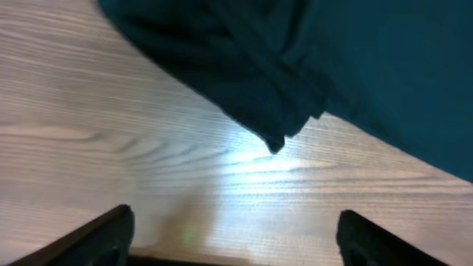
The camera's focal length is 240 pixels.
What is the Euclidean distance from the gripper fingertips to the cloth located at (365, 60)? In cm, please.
Around 17.6 centimetres to the cloth located at (365, 60).
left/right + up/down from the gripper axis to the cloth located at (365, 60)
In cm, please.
It's 10.7 centimetres to the right and 4.0 centimetres up.
